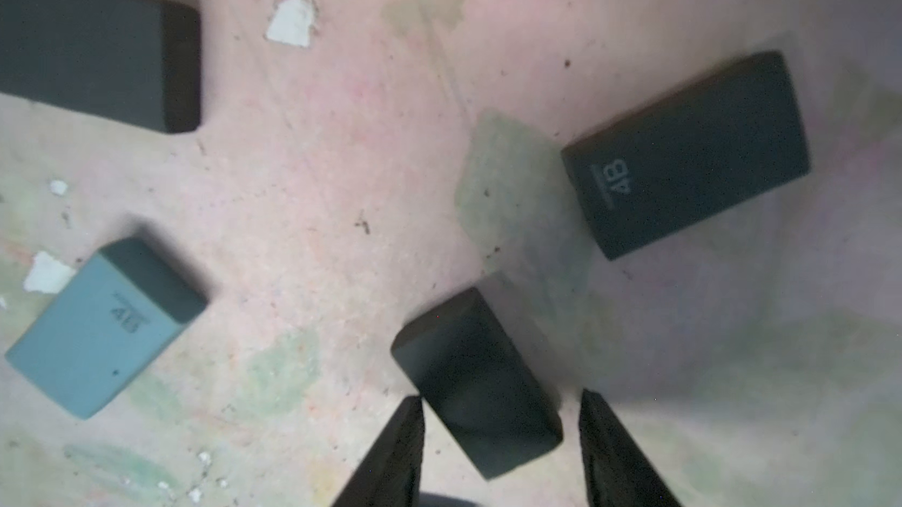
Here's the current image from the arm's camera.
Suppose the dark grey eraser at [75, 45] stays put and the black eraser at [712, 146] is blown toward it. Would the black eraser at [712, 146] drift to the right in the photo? No.
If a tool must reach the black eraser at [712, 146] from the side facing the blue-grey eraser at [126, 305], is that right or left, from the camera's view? Left.
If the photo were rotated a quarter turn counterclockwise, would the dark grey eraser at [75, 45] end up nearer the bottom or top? Bottom.
